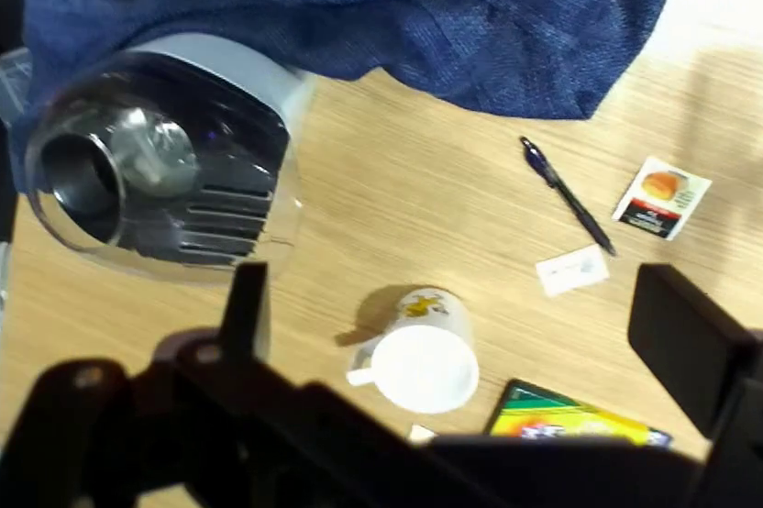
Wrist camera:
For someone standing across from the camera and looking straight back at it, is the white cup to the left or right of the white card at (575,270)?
right
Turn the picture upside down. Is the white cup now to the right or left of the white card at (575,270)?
right
